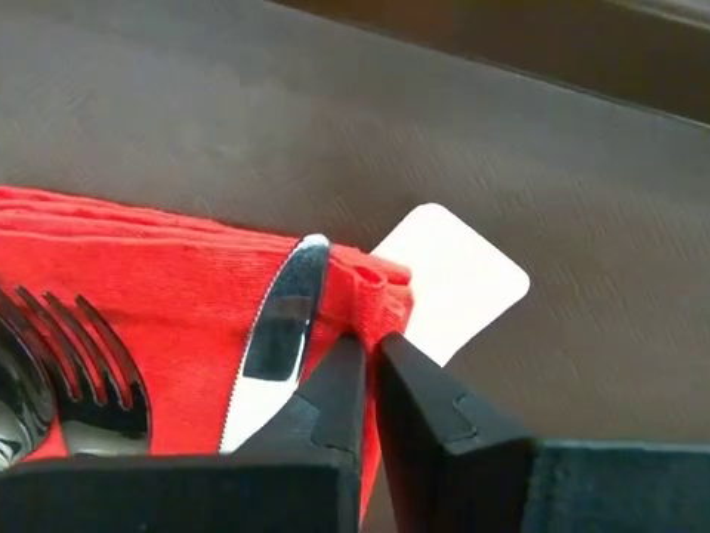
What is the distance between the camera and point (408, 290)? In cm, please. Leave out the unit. 11.6
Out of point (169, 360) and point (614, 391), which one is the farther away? point (614, 391)
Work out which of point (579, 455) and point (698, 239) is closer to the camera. point (579, 455)
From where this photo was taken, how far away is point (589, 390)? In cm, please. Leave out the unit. 13.6
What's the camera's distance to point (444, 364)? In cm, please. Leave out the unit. 13.2
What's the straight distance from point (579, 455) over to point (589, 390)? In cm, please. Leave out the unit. 11.3
